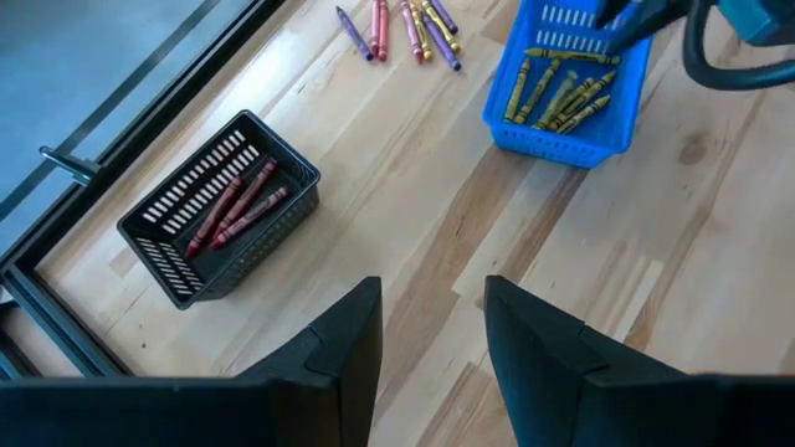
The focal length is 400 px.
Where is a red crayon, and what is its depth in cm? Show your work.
Position in the image: (211, 221)
Edges: (186, 258), (240, 178)
Apparent size = √((240 - 186)² + (258 - 178)²) = 97 px
Actual size ≈ 9.1 cm
Depth = focal length · actual size / apparent size = 400 · 9.1 / 97 = 37.5 cm
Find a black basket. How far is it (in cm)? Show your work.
Position in the image: (158, 227)
Edges: (182, 166), (264, 257)
Apparent size = √((264 - 182)² + (257 - 166)²) = 122 px
Actual size ≈ 11.2 cm
Depth = focal length · actual size / apparent size = 400 · 11.2 / 122 = 36.7 cm
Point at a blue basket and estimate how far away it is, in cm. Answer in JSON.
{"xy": [553, 25], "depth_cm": 38.2}
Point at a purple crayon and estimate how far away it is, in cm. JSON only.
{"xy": [354, 35], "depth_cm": 44.6}
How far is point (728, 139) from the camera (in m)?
0.349
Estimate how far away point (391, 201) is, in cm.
37.4
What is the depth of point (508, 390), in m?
0.089
